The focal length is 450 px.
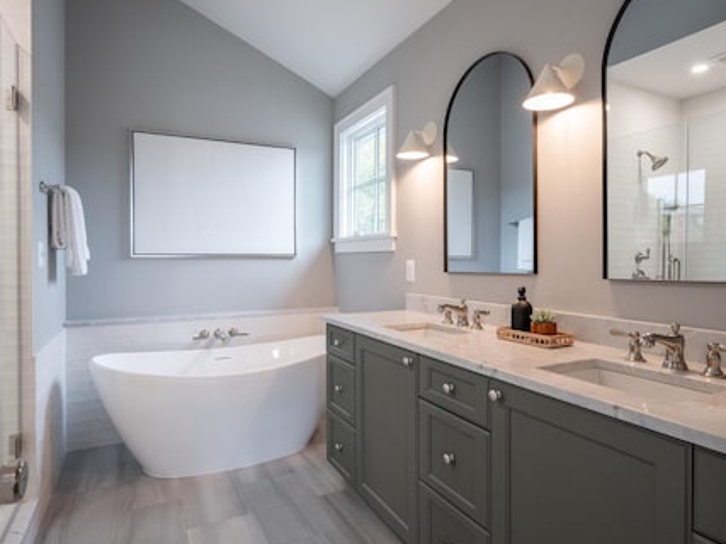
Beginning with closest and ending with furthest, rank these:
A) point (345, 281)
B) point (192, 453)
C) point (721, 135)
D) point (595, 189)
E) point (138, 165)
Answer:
point (721, 135)
point (595, 189)
point (192, 453)
point (138, 165)
point (345, 281)

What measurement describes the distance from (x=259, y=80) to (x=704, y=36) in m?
2.96

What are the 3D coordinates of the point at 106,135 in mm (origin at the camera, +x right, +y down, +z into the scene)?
(-1732, -929, 3035)

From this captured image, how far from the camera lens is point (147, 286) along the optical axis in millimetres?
3187

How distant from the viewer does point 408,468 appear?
6.01 feet

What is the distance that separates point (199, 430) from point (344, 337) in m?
0.99

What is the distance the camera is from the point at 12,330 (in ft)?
6.56

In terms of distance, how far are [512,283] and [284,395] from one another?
149 centimetres

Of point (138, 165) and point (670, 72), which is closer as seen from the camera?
point (670, 72)

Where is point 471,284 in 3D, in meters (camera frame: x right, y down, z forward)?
(0.57, 0.06, 2.35)

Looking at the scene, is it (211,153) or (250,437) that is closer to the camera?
(250,437)

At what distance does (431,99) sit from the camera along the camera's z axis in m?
2.61

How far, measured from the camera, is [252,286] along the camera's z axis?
354 centimetres

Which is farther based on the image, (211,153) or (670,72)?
(211,153)

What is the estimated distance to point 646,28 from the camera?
1.50 meters

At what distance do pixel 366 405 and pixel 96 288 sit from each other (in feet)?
6.82

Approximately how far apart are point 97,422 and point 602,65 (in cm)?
343

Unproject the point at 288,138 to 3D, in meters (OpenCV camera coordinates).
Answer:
(-0.60, -1.08, 3.61)

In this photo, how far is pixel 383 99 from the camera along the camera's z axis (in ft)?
9.93

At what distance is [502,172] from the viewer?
6.99 feet

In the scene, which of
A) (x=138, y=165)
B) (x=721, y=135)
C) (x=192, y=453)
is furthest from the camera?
(x=138, y=165)

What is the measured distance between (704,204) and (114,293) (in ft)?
10.7

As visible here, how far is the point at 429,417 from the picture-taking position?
169 centimetres
